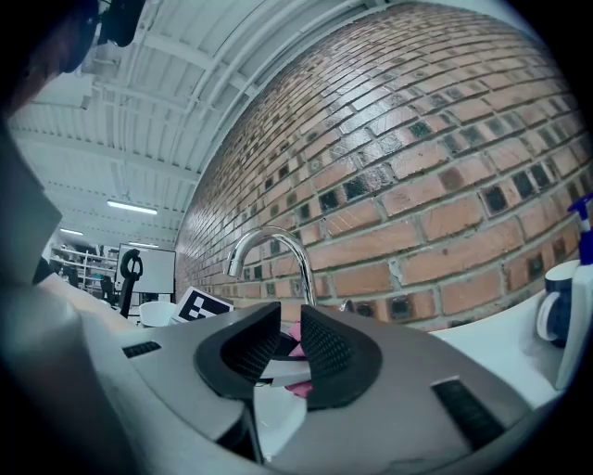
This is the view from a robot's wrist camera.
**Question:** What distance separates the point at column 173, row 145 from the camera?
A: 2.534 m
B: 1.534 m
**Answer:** B

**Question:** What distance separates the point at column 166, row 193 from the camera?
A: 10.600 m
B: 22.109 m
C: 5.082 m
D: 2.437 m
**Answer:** D

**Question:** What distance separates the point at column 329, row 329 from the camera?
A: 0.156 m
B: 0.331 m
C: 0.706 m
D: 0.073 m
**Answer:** D

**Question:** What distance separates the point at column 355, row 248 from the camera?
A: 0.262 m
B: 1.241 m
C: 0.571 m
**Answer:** A

